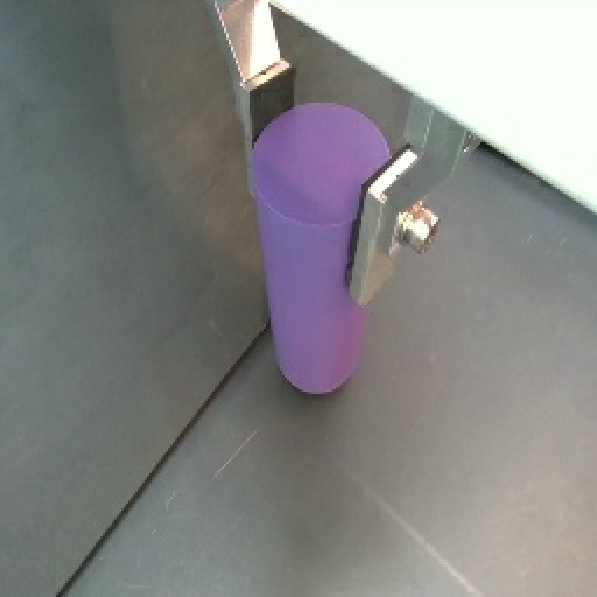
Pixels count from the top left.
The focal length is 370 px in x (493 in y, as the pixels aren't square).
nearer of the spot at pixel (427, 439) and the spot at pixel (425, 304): The spot at pixel (427, 439).
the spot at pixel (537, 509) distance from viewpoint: 18.5 cm.
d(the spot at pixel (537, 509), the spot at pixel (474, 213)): 16.6 cm.
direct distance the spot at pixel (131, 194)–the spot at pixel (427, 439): 18.4 cm.
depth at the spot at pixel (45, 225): 16.0 cm.
